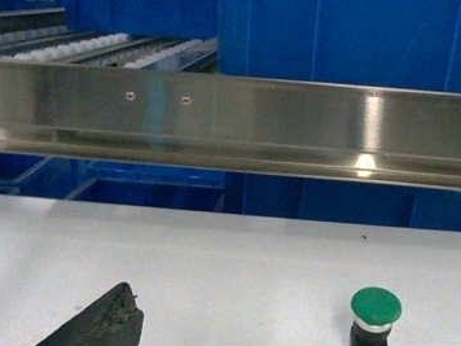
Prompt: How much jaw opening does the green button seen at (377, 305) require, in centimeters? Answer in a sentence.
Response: Edge to edge, the green button seen at (377, 305) spans 3.7 centimeters.

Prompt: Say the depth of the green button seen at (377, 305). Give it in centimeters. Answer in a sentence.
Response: The green button seen at (377, 305) is at a depth of 39.0 centimeters.

